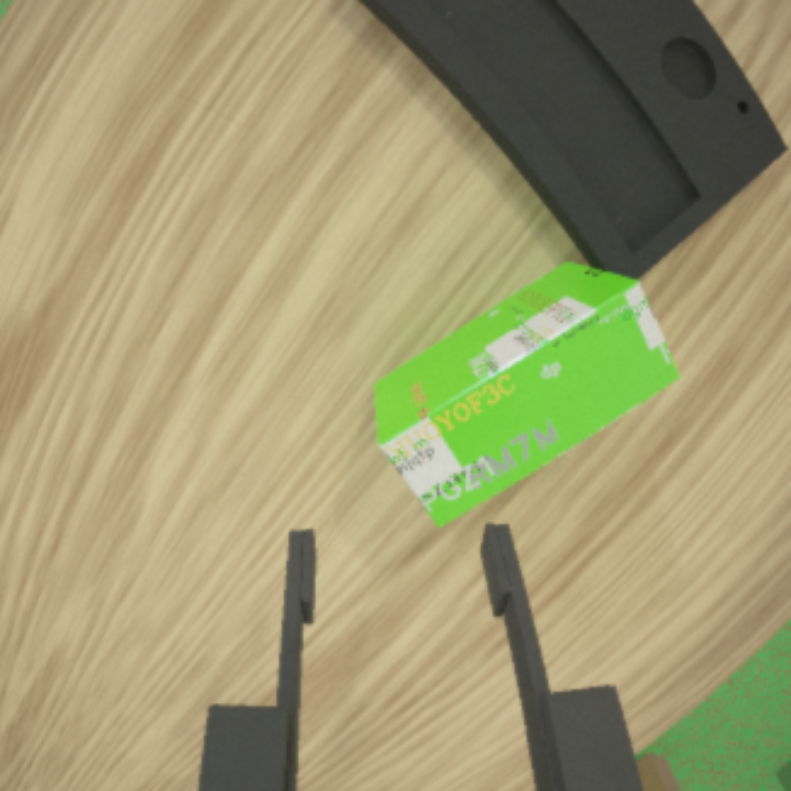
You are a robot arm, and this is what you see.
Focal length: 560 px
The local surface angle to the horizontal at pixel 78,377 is 0°.
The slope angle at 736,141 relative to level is 0°.
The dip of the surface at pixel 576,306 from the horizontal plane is 89°.
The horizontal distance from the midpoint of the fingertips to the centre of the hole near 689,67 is 18 centimeters.
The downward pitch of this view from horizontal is 72°.
